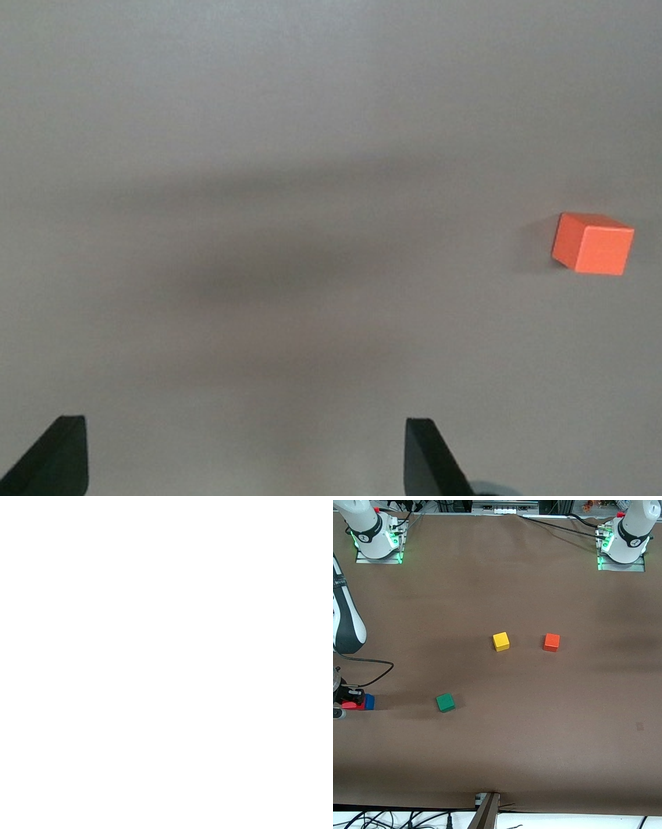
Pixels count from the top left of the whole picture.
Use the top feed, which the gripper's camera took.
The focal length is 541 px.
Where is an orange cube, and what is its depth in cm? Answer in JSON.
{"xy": [590, 243], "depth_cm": 51.6}
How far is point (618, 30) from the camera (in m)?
0.506
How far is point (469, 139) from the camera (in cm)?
53.1
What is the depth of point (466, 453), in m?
0.637
